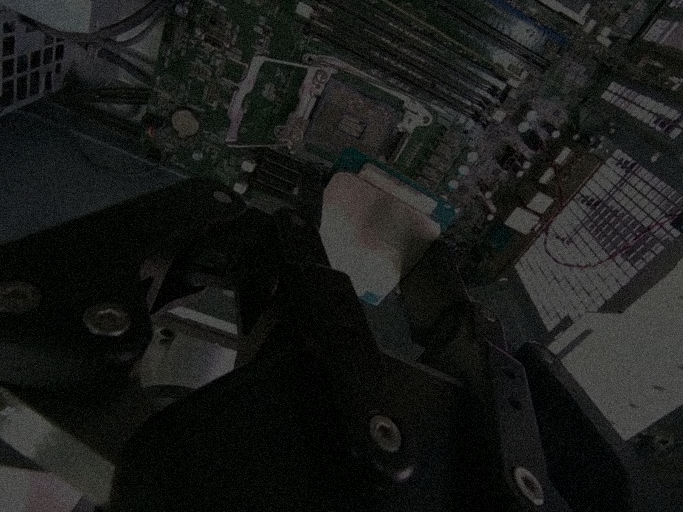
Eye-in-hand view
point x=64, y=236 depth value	3 inches.
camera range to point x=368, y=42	11 inches.
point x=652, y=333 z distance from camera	17 inches.
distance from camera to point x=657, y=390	20 inches.
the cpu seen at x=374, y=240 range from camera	6 inches.
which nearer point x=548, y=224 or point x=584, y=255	Point x=584, y=255.
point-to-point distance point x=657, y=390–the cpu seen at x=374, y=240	21 inches.
